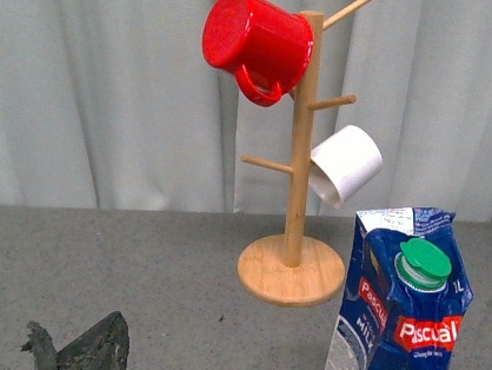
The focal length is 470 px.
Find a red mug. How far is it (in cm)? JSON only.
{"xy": [256, 41], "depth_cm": 37.1}
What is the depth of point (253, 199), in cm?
67.5
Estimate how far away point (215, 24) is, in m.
0.393
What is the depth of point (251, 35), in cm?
36.7
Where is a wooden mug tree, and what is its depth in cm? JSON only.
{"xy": [290, 269], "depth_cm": 56.2}
